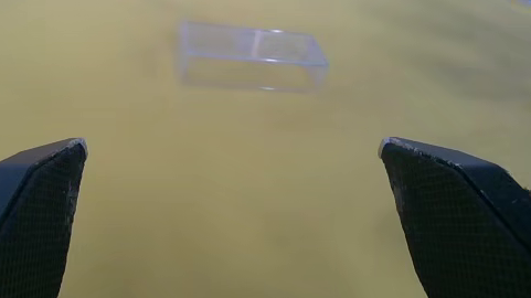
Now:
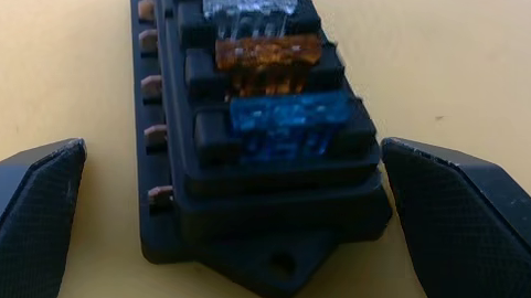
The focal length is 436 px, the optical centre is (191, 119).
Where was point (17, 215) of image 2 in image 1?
on the gripper
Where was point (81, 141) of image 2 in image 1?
on the gripper
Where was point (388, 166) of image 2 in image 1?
on the gripper
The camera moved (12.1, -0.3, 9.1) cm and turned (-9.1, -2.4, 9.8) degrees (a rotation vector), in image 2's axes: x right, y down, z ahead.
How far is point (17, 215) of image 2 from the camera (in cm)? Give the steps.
Match in image 1: it moves with the camera, so can't triangulate
Depth ≈ 6.7 cm
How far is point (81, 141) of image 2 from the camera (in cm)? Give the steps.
Match in image 1: it moves with the camera, so can't triangulate
Depth ≈ 10.3 cm
